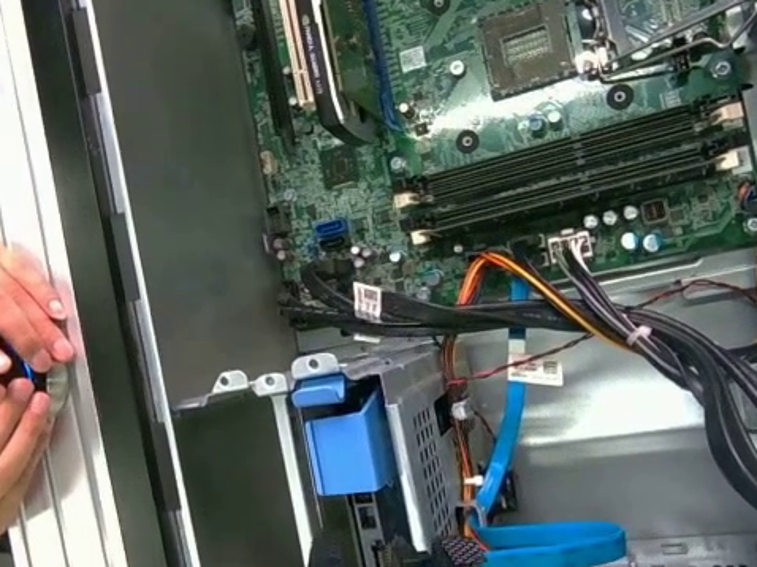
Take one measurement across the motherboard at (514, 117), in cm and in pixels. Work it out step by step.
True size ≈ 25.1 cm
Opposite edges: (254, 117), (745, 117)
Size in the image = 745 - 254 = 491 px
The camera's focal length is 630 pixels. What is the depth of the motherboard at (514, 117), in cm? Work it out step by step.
Depth = focal length · true size / size in the image = 630 · 25.1 / 491 = 32.2 cm
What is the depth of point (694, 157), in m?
0.28
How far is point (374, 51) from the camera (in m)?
0.33
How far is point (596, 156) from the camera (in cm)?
29.8
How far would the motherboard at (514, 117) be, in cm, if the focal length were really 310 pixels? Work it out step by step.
Depth = focal length · true size / size in the image = 310 · 25.1 / 491 = 15.8 cm
